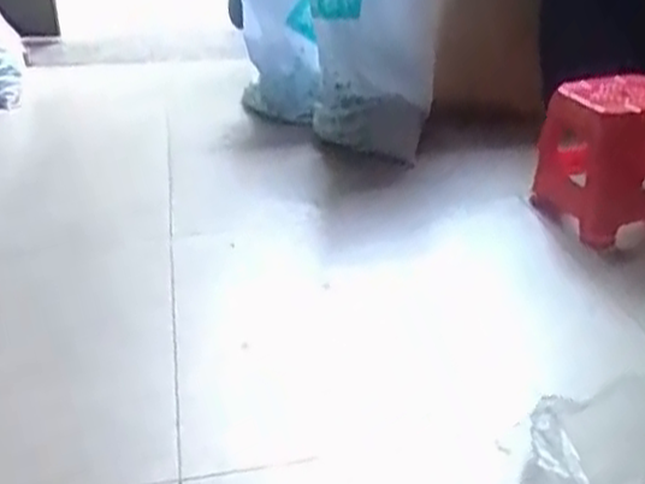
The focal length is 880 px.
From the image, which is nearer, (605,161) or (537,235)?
(605,161)

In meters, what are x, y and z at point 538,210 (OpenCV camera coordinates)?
(0.466, -0.069, 1.885)

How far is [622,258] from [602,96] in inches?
12.63

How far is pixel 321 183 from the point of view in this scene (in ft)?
6.106

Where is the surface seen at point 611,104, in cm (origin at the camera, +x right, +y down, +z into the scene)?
(55.8, -26.6, 168.0)

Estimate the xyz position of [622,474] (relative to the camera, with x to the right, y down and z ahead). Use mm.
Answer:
(131, 102, 380)

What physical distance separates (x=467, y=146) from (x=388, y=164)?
331 mm

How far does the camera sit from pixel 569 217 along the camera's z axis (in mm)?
1800

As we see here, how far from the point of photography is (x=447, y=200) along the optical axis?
190.4 centimetres

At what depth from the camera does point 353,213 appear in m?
1.845

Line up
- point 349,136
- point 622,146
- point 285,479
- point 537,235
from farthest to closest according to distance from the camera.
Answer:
point 349,136 > point 537,235 > point 622,146 > point 285,479

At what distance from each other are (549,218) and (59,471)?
43.94 inches

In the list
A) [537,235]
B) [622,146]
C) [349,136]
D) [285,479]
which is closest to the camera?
[285,479]

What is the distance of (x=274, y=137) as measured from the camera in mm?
2205

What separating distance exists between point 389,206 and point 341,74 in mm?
384

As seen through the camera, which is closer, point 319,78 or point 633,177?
point 633,177

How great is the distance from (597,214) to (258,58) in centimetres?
98.2

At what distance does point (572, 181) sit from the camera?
1806mm

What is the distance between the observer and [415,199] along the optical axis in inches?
75.26

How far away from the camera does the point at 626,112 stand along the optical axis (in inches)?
63.53

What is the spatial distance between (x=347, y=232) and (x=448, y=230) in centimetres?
22.5

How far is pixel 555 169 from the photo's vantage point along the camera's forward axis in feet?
5.991
